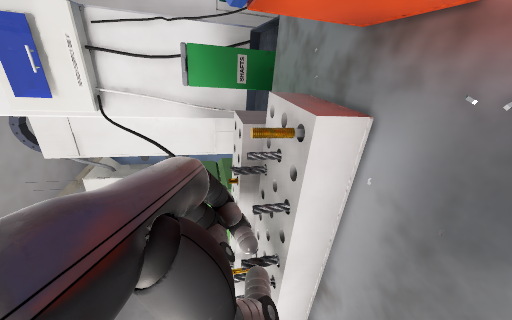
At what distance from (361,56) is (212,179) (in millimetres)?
154

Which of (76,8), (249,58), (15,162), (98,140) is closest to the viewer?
(249,58)

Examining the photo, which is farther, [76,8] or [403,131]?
[76,8]

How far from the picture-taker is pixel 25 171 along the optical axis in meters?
4.004

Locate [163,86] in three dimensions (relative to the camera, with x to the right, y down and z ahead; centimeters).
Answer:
(-41.4, -32.9, 92.8)

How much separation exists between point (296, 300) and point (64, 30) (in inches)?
41.39

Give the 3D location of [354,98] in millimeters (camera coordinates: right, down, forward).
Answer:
(76, -48, 160)

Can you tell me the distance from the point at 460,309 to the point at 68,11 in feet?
3.629

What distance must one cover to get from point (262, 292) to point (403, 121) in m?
0.158

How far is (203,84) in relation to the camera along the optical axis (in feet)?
1.597

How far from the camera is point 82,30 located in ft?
2.512

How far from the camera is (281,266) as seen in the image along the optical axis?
200mm

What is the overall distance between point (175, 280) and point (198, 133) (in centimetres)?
178.1

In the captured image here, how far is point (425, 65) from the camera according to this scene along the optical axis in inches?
4.30

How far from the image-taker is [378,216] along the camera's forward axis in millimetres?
142

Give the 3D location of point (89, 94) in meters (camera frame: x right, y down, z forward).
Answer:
(-0.656, -0.258, 0.817)

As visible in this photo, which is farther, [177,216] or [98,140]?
[98,140]

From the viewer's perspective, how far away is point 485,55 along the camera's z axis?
8.6 centimetres

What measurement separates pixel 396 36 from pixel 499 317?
145mm

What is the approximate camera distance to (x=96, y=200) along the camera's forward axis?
0.078m

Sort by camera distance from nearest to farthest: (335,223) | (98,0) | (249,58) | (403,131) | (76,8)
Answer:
(403,131) < (335,223) < (249,58) < (76,8) < (98,0)

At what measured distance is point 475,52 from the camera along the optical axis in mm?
89

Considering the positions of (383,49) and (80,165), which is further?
(80,165)
